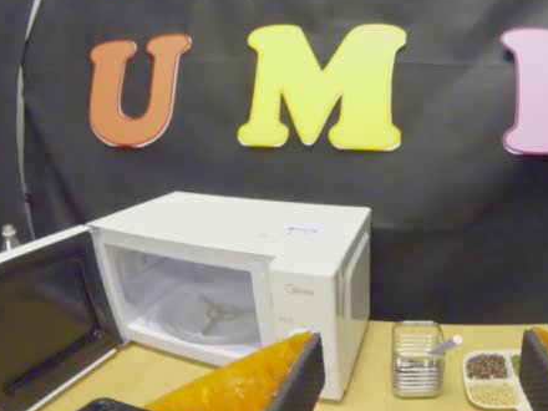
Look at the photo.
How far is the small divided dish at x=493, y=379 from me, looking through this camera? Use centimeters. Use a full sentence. In this image, the depth of the small divided dish at x=493, y=379 is roughly 48.6 centimeters.
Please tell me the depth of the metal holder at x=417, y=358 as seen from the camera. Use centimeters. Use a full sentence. The distance from the camera to the metal holder at x=417, y=358 is 52.1 centimeters.
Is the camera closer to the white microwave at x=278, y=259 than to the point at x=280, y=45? yes
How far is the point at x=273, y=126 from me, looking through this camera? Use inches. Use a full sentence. The point at x=273, y=126 sits 33.2 inches from the camera.
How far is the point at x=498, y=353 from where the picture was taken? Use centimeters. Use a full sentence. Measured from the camera, the point at x=498, y=353 is 55.0 centimeters away.
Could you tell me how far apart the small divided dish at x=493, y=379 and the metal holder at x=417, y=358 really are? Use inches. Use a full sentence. A string stretched from the small divided dish at x=493, y=379 to the metal holder at x=417, y=358 would measure 5.0 inches.
